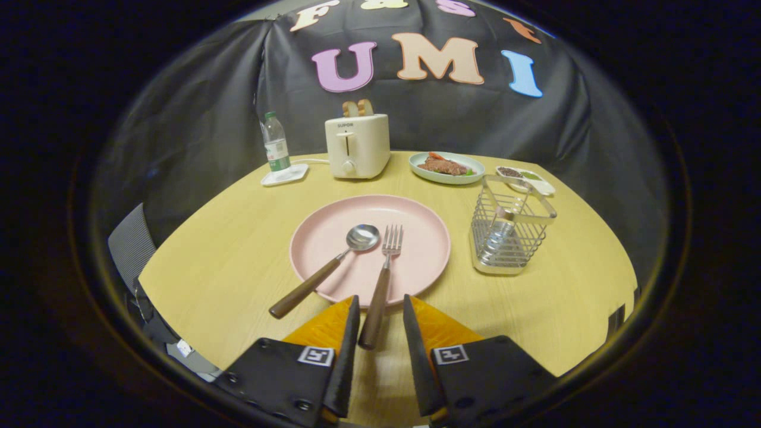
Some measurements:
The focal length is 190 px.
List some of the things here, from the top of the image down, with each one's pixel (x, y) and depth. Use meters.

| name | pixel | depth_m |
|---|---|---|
| green plastic bottle | [274, 136] | 0.414 |
| white toaster | [358, 147] | 0.396 |
| cooked meat | [447, 167] | 0.410 |
| light green plate | [478, 169] | 0.477 |
| white coaster | [296, 172] | 0.538 |
| white divided dish | [543, 186] | 0.395 |
| spoon with brown handle | [362, 237] | 0.265 |
| fork with brown handle | [392, 245] | 0.263 |
| pink plate | [424, 255] | 0.242 |

